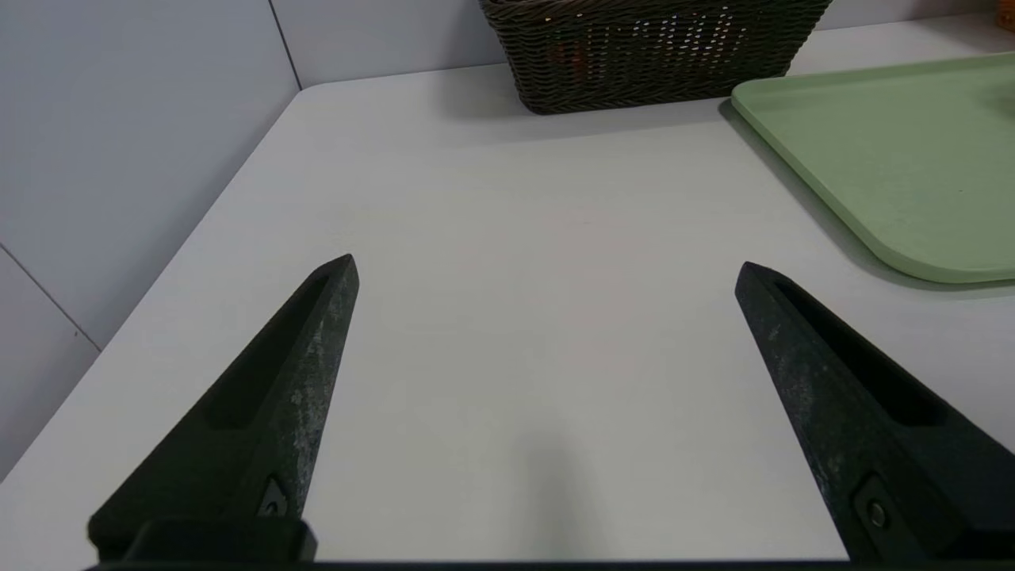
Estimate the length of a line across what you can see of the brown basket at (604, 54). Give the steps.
Physical span ≈ 24.1 cm
Edges: (507, 56), (793, 56)
Apparent span = 793 − 507 = 286 px
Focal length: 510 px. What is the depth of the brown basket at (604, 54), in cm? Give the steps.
Depth = focal length × physical span / apparent span = 510 × 24.1 / 286 = 43.0 cm
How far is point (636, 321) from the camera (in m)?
0.258
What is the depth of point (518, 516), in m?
0.190
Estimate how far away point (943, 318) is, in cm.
23.7
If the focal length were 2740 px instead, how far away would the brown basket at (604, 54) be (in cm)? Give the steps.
Depth = focal length × physical span / apparent span = 2740 × 24.1 / 286 = 230.9 cm
